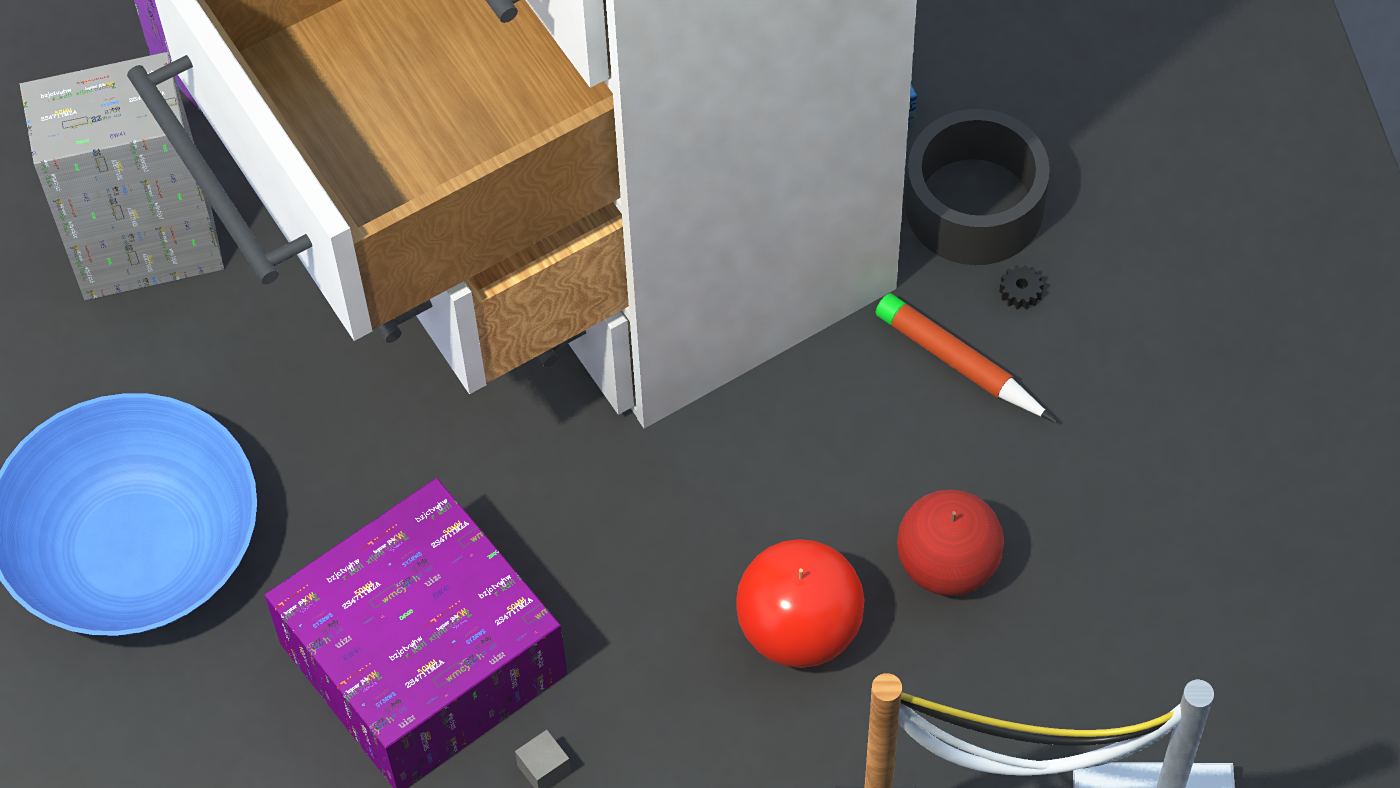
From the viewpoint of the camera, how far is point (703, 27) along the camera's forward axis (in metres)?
1.709

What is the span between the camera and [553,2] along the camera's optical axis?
5.573 feet

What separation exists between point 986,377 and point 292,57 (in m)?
0.500

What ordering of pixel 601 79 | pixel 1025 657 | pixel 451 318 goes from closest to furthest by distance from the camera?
pixel 601 79
pixel 451 318
pixel 1025 657

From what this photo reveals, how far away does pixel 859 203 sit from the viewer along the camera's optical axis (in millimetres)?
1972

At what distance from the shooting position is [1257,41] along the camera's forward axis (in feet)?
7.187

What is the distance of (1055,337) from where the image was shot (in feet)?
6.816

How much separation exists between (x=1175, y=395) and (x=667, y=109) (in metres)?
0.474

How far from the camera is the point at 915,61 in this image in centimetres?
218.8

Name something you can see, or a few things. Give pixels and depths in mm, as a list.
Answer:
- gear (1025,281): 2090 mm

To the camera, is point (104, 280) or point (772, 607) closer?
point (772, 607)

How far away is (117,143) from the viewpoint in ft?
6.446

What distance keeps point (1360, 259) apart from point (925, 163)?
0.298 m

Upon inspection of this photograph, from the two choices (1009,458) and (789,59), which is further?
(1009,458)

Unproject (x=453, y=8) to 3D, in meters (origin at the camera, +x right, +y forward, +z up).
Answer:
(-0.149, 1.897, 0.233)

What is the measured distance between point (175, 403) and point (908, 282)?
19.35 inches

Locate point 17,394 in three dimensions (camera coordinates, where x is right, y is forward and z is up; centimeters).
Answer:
(-45.1, 207.1, 0.0)

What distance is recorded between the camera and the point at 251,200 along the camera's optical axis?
2142 mm
